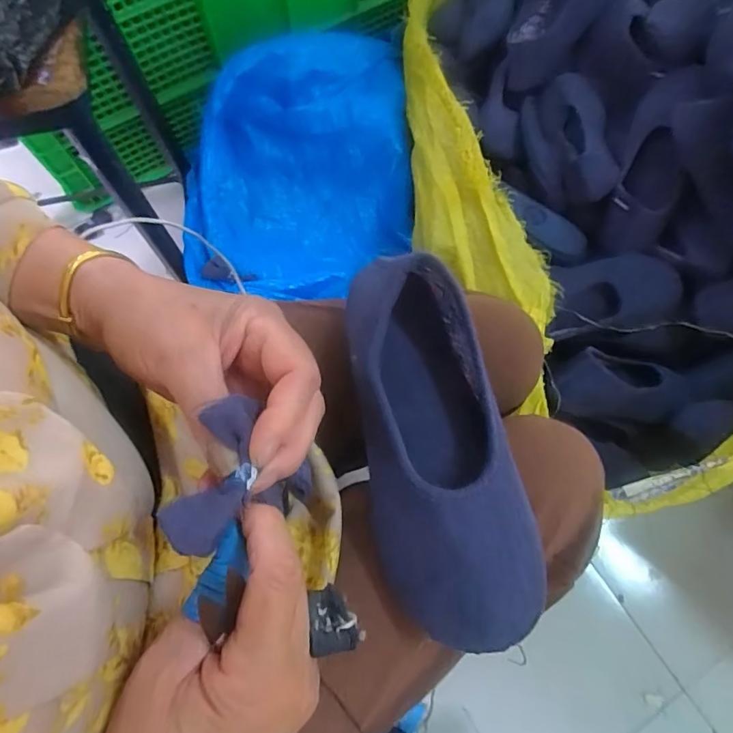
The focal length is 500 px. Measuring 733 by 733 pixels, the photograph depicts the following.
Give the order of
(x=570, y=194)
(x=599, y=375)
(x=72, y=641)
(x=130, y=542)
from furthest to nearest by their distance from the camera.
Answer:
(x=570, y=194), (x=599, y=375), (x=130, y=542), (x=72, y=641)

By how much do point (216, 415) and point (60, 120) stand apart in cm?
40.7

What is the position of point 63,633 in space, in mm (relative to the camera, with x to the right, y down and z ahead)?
(-99, 88, 163)

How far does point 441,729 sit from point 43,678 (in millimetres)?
729

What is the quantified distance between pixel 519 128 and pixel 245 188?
1.472 feet

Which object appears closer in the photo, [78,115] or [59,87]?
[59,87]

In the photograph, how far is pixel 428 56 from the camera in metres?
0.762

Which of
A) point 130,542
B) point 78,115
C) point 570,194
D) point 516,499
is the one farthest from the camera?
point 570,194

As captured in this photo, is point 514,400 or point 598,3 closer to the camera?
point 514,400

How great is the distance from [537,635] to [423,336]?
0.611 meters

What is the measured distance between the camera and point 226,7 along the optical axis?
0.821 m

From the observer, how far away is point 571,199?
734mm

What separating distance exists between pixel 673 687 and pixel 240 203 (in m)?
0.954

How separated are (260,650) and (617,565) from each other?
811 mm

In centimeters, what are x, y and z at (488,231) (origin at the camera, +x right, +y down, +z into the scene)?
(15.2, -16.9, 61.8)

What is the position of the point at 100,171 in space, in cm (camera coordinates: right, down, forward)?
(-28.1, -20.6, 52.5)

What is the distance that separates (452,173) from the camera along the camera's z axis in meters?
0.683

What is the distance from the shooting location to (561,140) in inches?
29.47

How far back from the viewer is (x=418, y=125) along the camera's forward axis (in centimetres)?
74.9

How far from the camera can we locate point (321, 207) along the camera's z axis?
778 millimetres

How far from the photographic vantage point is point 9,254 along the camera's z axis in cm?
25.3

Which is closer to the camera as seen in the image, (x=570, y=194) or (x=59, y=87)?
(x=59, y=87)

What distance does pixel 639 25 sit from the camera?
72.1 cm
